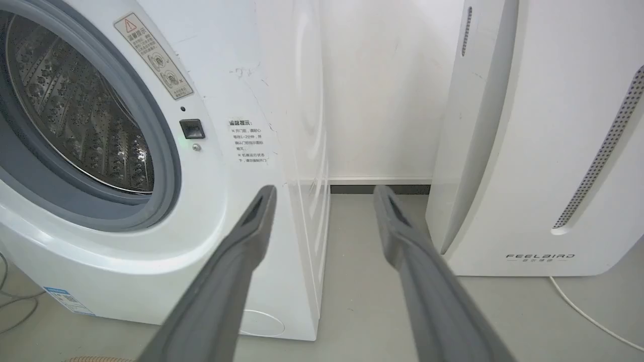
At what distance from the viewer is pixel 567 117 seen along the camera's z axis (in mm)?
348

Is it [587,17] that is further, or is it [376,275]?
[376,275]

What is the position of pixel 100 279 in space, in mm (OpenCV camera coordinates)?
(-416, 188, 453)

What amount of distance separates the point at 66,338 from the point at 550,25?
1.110 metres

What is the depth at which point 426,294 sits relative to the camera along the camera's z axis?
0.218 ft

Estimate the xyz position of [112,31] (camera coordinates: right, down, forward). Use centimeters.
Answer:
(-19.4, -14.0, 22.0)

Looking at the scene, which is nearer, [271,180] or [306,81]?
[271,180]

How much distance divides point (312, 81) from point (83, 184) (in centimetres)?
46.4

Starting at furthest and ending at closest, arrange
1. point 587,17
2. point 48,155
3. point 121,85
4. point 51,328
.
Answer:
point 51,328
point 48,155
point 587,17
point 121,85

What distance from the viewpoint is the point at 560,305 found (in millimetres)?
537

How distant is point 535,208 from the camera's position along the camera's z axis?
1.470 ft

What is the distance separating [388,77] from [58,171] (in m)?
0.755

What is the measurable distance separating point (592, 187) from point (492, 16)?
1.154ft

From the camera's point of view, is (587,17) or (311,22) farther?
(311,22)

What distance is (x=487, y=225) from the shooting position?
489 mm

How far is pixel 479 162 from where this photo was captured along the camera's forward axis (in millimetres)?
455

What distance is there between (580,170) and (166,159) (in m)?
0.625

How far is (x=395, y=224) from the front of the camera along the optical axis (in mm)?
88

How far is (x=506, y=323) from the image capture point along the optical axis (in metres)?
0.524

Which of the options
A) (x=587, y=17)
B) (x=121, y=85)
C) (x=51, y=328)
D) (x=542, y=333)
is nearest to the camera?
(x=121, y=85)

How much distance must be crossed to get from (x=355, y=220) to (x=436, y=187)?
27.8 centimetres

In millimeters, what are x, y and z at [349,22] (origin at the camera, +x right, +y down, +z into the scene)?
(75, -402, 621)

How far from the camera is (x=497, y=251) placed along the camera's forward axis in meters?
0.535
